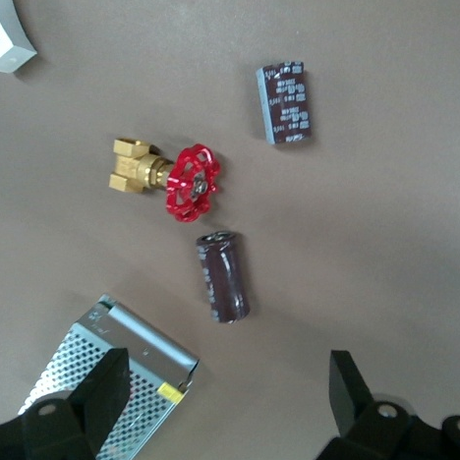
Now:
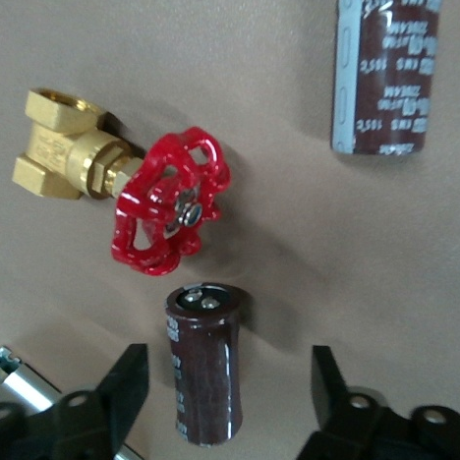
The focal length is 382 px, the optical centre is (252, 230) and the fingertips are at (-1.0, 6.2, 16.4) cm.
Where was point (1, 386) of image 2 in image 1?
[107, 315]
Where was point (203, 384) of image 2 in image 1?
[222, 282]
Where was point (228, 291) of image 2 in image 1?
[230, 232]
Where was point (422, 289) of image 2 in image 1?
[334, 212]
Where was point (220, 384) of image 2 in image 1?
[231, 281]
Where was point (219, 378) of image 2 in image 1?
[230, 277]
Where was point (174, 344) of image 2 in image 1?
[203, 262]
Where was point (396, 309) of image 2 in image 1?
[323, 226]
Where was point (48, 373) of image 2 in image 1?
[133, 308]
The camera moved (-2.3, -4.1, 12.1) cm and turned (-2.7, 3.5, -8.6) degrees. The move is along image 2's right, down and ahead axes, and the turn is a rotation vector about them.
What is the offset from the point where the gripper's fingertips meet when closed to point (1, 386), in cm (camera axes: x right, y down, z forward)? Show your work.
Same point in image 1: (107, 315)
Lens distortion: small
Corrected for the turn = (107, 315) rotated by (2.7, -3.5, 8.6) degrees = (71, 274)
Shift in y = 274 − 386 = -112 px
Pixels from centre = 274 − 230 = 44 px
Depth = (focal length × move down − pixels from centre × move ahead) / shift = (382 × (-4.1) − 44 × 12.1) / (-112) = (-1566.2 − 532.4) / (-112) = -2098.6 / (-112) = 18.7 cm
Right of the camera ≈ -12.4 cm
Down from the camera ≈ 7.8 cm
From the fingertips = (right, down, depth) − fingertips = (-12.4, 7.8, 18.7) − (-1.0, 6.2, 16.4) = (-11.4, 1.6, 2.3) cm
Between the fingers? no
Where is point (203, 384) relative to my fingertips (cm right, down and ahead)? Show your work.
Same point in image 1: (222, 282)
Lens distortion: small
Corrected for the turn = (222, 282) rotated by (2.7, -3.5, 8.6) degrees = (193, 257)
Shift in y = 257 − 384 = -127 px
Pixels from centre = 257 − 230 = 27 px
Depth = (focal length × move down − pixels from centre × move ahead) / shift = (382 × (-4.1) − 27 × 12.1) / (-127) = (-1566.2 − 326.7) / (-127) = -1892.9 / (-127) = 14.9 cm
Right of the camera = (x − centre x) × depth / focal length = (203 − 252) × 14.9 / 382 = -1.9 cm
Down from the camera = (y − centre y) × depth / focal length = (384 − 230) × 14.9 / 382 = 6.0 cm
From the fingertips = (right, down, depth) − fingertips = (-1.9, 6.0, 14.9) − (-1.0, 6.2, 16.4) = (-0.9, -0.2, -1.5) cm
Between the fingers? yes
